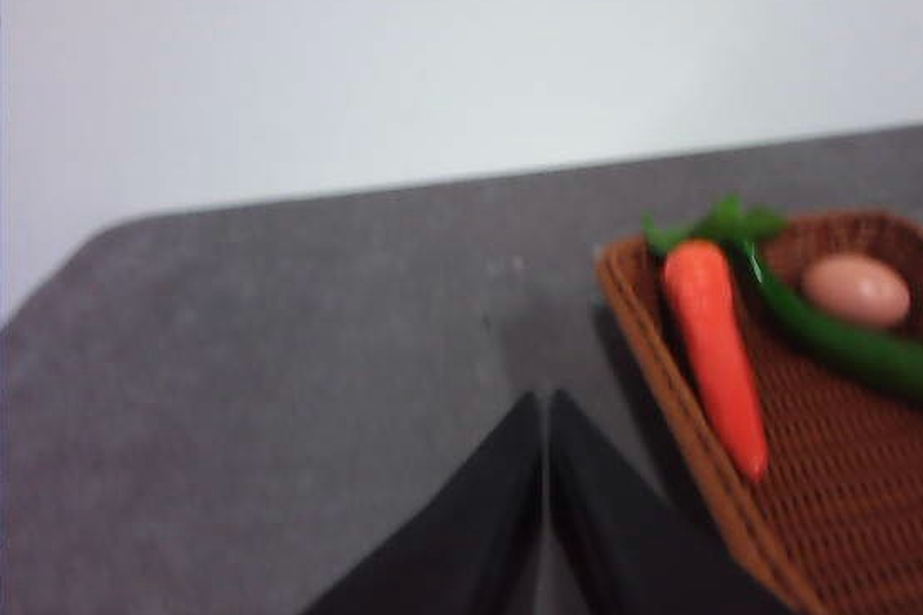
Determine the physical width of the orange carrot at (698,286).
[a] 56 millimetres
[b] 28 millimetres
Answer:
b
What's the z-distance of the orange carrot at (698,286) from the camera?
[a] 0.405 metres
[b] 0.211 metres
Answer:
a
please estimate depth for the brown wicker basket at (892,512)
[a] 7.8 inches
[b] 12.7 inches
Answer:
b
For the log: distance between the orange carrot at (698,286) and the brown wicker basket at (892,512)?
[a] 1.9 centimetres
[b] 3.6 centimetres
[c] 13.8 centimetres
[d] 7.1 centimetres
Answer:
c
